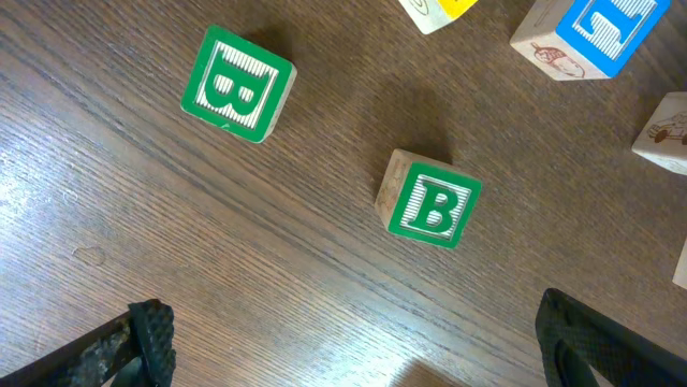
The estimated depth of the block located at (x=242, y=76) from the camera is 4.6 inches.
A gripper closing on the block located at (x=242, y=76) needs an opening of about 1.2 inches.
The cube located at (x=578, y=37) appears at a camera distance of 4.8 inches.
